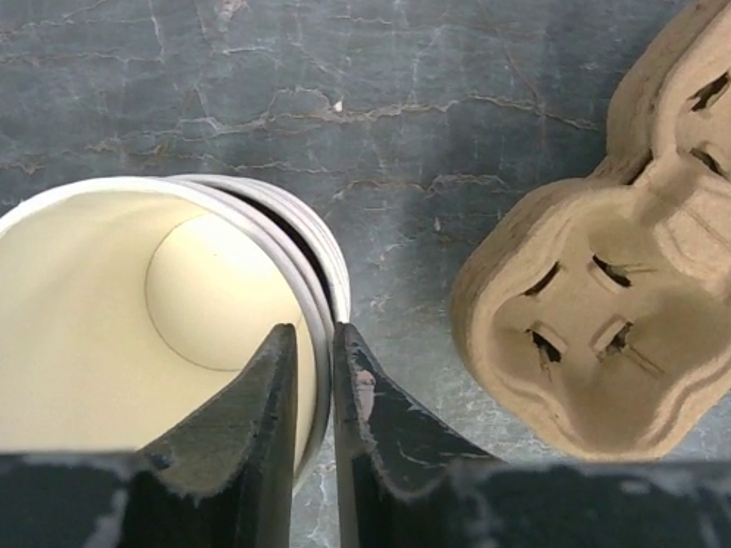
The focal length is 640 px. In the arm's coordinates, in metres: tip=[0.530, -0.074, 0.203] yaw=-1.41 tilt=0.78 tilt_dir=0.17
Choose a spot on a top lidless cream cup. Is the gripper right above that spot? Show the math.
Top lidless cream cup: pixel (116, 307)
Where the gripper would land: (319, 257)
Error right in the picture ~ -0.065 m
Error up in the picture ~ -0.004 m
Picture right, in the arm's axes = (cos(yaw), sin(yaw)) = (cos(-1.41), sin(-1.41)) = (0.160, -0.987)
Picture up, in the arm's axes = (-sin(yaw), cos(yaw)) = (0.987, 0.160)
Move = error right * picture right + error up * picture up = -0.065 * (0.160, -0.987) + (-0.004) * (0.987, 0.160) = (-0.014, 0.064) m
Target = tip + move = (0.530, -0.074) + (-0.014, 0.064) = (0.516, -0.010) m
Distance to move = sqrt((-0.014)**2 + 0.064**2) = 0.066 m
Lined up (within 0.02 m)? 0.066 >= 0.02, so no
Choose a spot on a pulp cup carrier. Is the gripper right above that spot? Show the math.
Pulp cup carrier: pixel (703, 197)
Where the gripper would land: (319, 257)
Error right in the picture ~ 0.150 m
Error up in the picture ~ 0.031 m
Picture right, in the arm's axes = (cos(yaw), sin(yaw)) = (cos(-1.41), sin(-1.41)) = (0.160, -0.987)
Picture up, in the arm's axes = (-sin(yaw), cos(yaw)) = (0.987, 0.160)
Move = error right * picture right + error up * picture up = 0.150 * (0.160, -0.987) + 0.031 * (0.987, 0.160) = (0.055, -0.143) m
Target = tip + move = (0.530, -0.074) + (0.055, -0.143) = (0.585, -0.217) m
Distance to move = sqrt(0.055**2 + (-0.143)**2) = 0.153 m
Lined up (within 0.02 m)? 0.153 >= 0.02, so no
